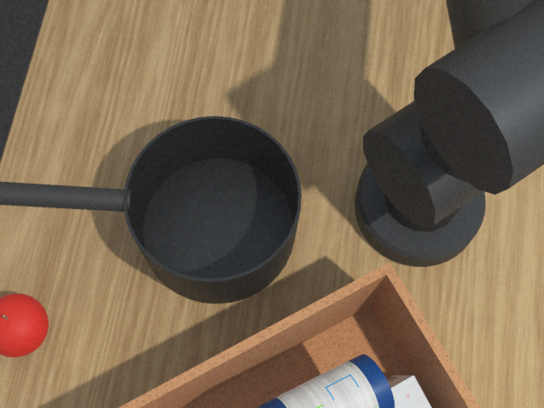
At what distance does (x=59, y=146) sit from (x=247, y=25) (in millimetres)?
260

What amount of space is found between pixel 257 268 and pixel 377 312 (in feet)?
0.481

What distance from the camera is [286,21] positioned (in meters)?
0.954

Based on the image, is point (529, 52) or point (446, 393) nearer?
point (529, 52)

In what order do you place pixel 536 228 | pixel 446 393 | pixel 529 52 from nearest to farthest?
pixel 529 52 → pixel 446 393 → pixel 536 228

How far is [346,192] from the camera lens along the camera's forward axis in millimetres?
877

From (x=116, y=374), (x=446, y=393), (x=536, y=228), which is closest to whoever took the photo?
(x=446, y=393)

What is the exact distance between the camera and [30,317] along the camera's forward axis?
2.537 feet

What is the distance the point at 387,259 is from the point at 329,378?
21.3cm

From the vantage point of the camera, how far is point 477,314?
32.67 inches

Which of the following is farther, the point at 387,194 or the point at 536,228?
the point at 536,228

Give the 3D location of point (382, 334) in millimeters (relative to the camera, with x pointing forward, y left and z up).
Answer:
(819, -111, -132)

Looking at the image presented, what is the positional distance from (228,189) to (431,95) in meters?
0.348

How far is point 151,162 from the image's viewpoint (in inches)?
32.25

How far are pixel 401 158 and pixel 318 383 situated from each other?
0.200 meters

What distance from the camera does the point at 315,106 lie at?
2.998 feet

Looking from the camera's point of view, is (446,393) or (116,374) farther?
(116,374)

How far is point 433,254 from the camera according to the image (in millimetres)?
816

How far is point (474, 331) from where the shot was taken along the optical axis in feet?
2.702

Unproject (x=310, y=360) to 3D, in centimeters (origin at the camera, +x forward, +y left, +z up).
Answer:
(80.9, -3.9, -15.7)

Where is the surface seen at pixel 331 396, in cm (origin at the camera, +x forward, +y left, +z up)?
(65.6, -4.9, -15.6)

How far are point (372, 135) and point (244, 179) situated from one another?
210 millimetres

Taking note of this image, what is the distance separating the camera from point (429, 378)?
2.461 feet
